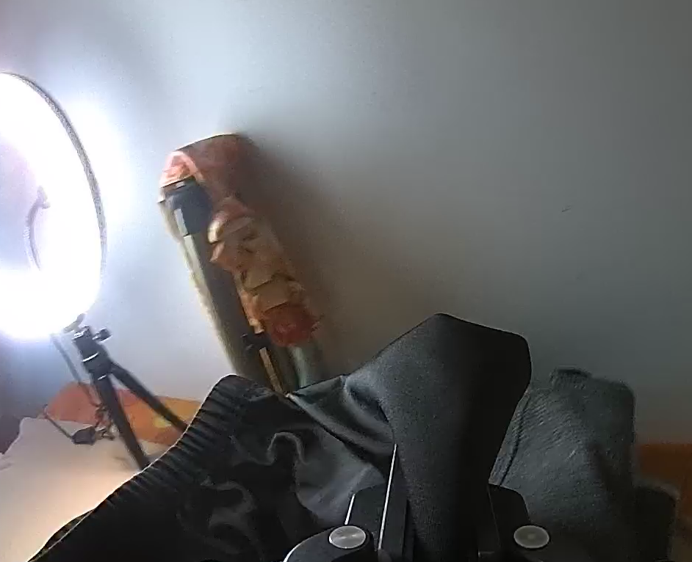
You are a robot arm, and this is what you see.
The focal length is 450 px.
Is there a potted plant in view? No, there isn't.
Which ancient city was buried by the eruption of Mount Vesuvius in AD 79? Pompeii
The surface at x=614, y=200 closer than 40 cm to the lens? Yes
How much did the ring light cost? The photo can't show that.
Report the depth value at the surface at x=373, y=156. In centimeters, please. Digits only. 31.8
What's the distance to the grey garment at x=579, y=438 from the camera position? In centimeters, please. Digits only. 18.9
What is the distance between the camera and the surface at x=684, y=398? In centimeters, please. Digits only. 31.0
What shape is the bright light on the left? It is a round ring, partly cut off by the edge of the photo.
